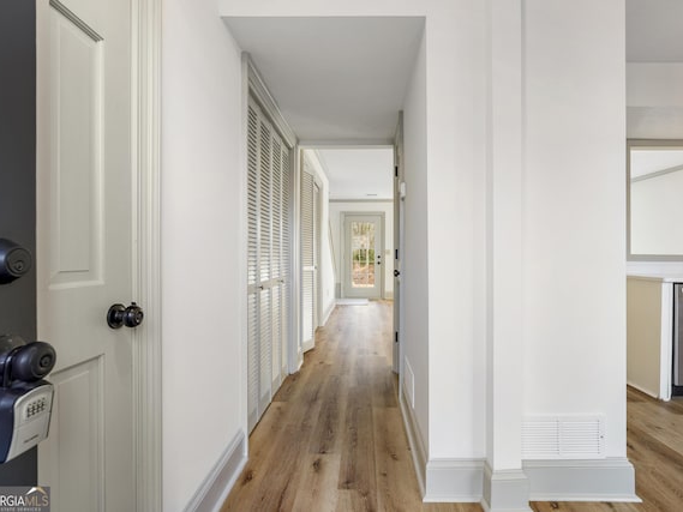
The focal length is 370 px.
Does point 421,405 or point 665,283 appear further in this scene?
point 665,283

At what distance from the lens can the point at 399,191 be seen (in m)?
3.17

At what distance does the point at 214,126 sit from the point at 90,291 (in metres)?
0.95

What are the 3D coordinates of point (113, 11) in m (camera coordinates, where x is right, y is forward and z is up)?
(-0.64, 1.07, 0.69)

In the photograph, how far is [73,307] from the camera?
0.93 m

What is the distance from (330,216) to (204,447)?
776 centimetres

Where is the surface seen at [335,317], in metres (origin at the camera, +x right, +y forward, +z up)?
(-0.10, 6.61, -1.10)

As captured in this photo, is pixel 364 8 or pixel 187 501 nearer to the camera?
pixel 187 501

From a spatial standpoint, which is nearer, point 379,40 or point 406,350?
point 379,40

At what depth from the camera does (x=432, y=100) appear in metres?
1.63

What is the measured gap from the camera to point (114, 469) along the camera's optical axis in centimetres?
107

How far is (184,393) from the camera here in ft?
4.54

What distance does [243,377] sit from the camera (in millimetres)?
2028

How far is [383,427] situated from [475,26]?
224 centimetres

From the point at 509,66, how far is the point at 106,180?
5.02ft

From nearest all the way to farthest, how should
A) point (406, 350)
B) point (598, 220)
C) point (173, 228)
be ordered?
point (173, 228), point (598, 220), point (406, 350)

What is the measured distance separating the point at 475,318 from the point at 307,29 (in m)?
1.58

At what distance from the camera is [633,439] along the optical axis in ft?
6.89

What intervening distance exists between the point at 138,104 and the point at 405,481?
6.20 feet

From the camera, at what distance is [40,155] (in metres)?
0.85

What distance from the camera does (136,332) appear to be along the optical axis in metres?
1.15

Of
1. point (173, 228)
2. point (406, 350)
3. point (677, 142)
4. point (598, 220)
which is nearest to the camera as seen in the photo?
point (173, 228)

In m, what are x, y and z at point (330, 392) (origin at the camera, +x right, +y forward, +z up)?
(-0.08, 2.94, -1.09)
